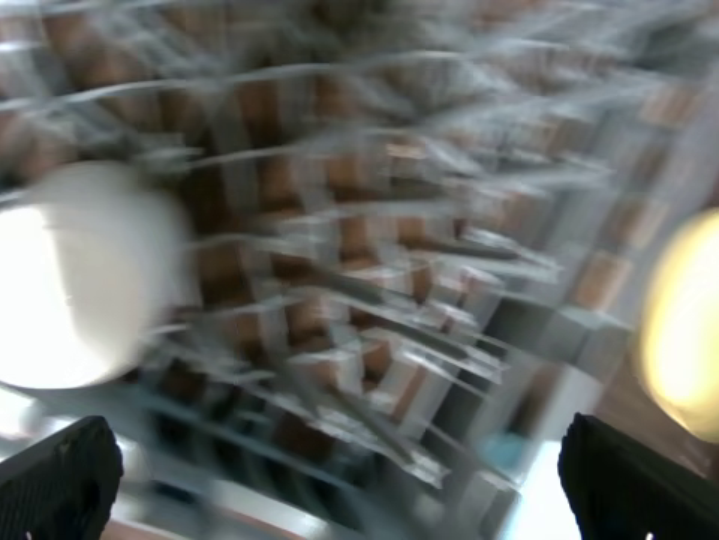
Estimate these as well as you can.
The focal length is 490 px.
**How far away from the viewer does the point at <405, 453> sit (inches)?**
11.7

**Give me the depth of the point at <170, 222>. Give it in inches.**
8.4

**Measure how far the point at <176, 431> and the point at <632, 215> are from each other. Give it in inches.**
10.2

**For this image, determine the depth of the point at <575, 387>. Give it in inches.**
9.6

**distance from camera to the point at <632, 215> (inches)?**
10.5

**Taking 4 in as the threshold, is the point at <92, 153> beyond it from the camera?**
yes

